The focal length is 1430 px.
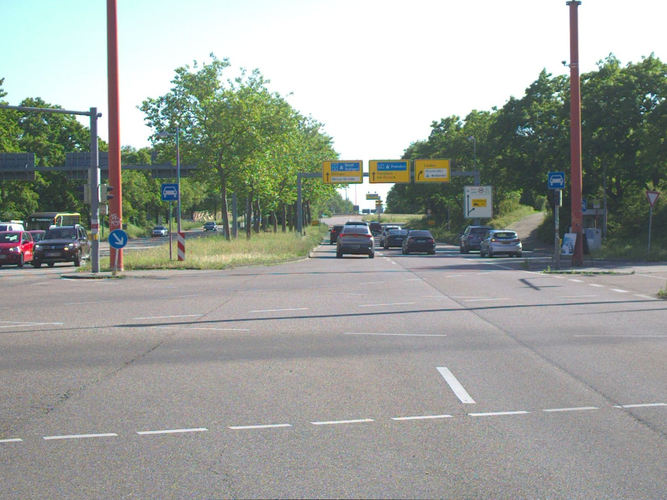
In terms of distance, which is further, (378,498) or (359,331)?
(359,331)

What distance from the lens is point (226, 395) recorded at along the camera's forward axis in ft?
43.0

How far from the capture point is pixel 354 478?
8905mm

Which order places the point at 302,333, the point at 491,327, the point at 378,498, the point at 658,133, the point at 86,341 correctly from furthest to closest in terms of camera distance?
the point at 658,133, the point at 491,327, the point at 302,333, the point at 86,341, the point at 378,498

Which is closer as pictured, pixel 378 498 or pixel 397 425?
pixel 378 498

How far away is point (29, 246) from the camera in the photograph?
57115 mm

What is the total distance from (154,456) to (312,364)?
6186mm

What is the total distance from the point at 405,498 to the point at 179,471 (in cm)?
167

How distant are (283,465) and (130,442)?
1.45 metres

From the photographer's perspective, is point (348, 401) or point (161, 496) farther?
point (348, 401)

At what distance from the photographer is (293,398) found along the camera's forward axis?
12.9 meters

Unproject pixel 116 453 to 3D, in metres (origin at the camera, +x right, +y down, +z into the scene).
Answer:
(-1.51, 1.40, 9.92)

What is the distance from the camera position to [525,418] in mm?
11834

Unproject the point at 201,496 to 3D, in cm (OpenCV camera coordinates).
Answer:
(-78, 144, 842)

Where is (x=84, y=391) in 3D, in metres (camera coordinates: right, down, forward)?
(-2.34, 1.32, 13.39)

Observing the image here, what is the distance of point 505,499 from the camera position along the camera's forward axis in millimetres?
8255

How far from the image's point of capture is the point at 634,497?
8.36 m

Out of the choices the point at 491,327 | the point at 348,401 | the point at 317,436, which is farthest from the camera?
the point at 491,327

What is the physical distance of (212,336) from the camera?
19.6 meters

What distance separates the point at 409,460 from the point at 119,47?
39650mm

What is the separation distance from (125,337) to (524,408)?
28.0 feet

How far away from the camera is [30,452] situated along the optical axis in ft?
32.7

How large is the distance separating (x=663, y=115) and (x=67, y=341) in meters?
57.7
